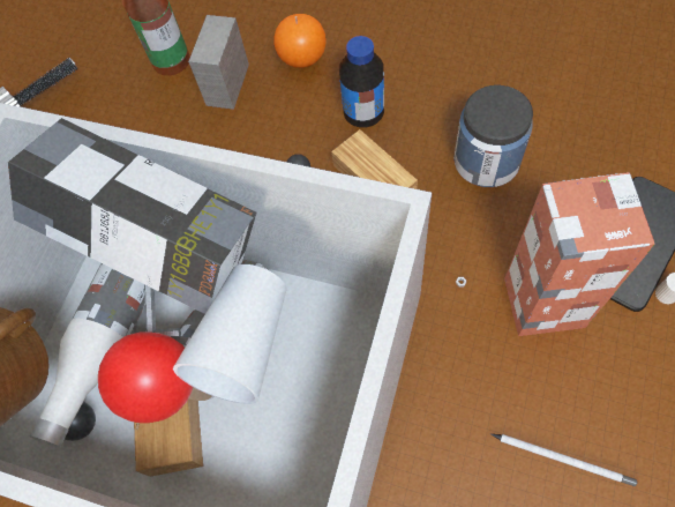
**Question:** Is the surface at column 652, row 277 or is the surface at column 149, row 171 the farther one from the camera?
**Answer:** The surface at column 652, row 277 lies farther out.

**Question:** Is the pen near column 567, row 460 less than 130cm from the camera? Reply YES or NO.
**Answer:** YES

**Question:** When you look at this picture and think about how far things are from the camera, which would you say is nearer, the surface at column 203, row 233 or the surface at column 150, row 444?
**Answer:** the surface at column 203, row 233

**Question:** Of the two, the surface at column 574, row 322 and the surface at column 329, row 206, which is closest to the camera?
**Answer:** The surface at column 329, row 206 is closer.

**Question:** Can you tell if the surface at column 493, row 204 is more than 30cm away from the camera? Reply YES or NO.
**Answer:** YES

**Question:** How far is the pen near column 567, row 460 located from the surface at column 150, row 444, in centimetres? A rough figure will do.
**Answer:** That's roughly 40cm.

**Question:** If I drew a straight line from the surface at column 203, row 233 to the surface at column 329, row 206, how long would it be, in centimetres? A rough figure will do.
**Answer:** 11cm

